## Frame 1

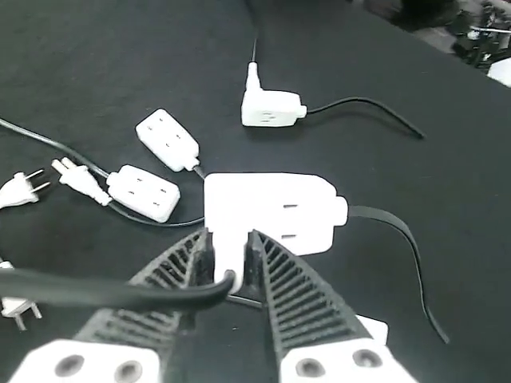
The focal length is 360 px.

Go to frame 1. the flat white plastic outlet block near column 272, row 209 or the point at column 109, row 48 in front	The flat white plastic outlet block near column 272, row 209.
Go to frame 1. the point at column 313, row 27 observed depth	369 millimeters.
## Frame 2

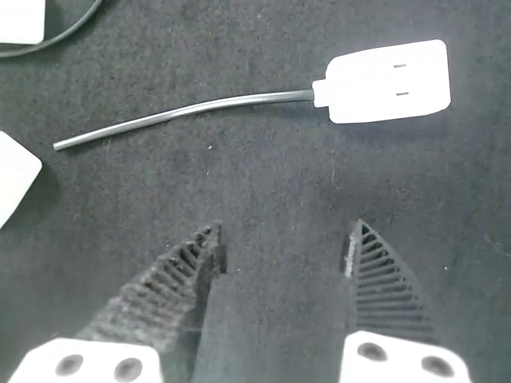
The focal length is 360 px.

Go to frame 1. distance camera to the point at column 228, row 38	354 millimeters.
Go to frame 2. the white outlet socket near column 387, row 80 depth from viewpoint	158 millimeters.
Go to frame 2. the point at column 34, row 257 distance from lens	186 millimeters.
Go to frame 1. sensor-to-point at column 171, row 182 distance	303 millimeters.
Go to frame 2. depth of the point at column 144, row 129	181 millimeters.
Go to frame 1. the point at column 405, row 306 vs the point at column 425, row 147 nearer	The point at column 405, row 306.
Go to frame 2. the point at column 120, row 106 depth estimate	180 millimeters.
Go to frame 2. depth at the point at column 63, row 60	181 millimeters.
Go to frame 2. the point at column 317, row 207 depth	177 millimeters.
